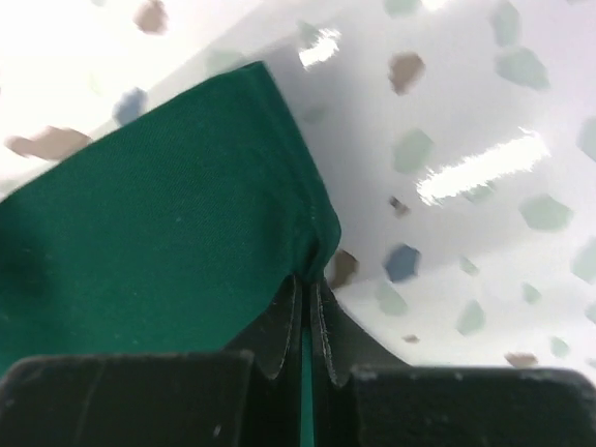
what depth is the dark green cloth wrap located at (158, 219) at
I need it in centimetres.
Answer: 14.4 cm
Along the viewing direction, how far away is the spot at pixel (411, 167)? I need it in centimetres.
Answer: 12.7 cm
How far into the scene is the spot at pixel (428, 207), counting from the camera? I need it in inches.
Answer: 5.2 in
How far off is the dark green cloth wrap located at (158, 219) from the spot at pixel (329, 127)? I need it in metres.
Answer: 0.067 m
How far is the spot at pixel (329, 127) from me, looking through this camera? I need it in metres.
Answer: 0.125 m
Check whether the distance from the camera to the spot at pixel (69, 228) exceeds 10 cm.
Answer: yes
